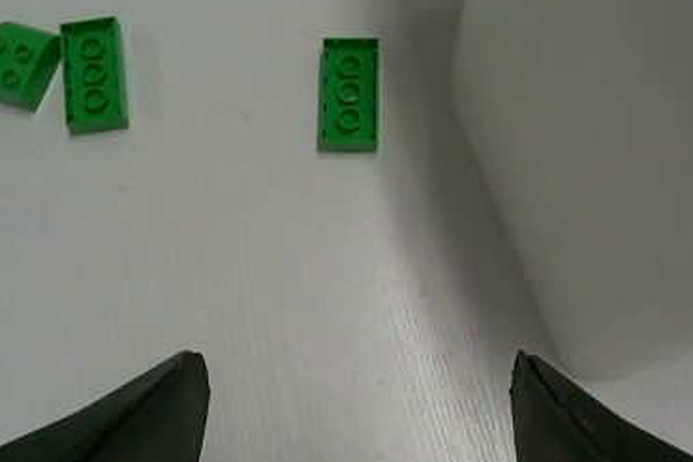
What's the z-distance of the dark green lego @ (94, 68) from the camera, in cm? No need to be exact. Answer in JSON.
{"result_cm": 41}

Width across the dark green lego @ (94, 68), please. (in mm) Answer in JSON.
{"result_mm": 33}

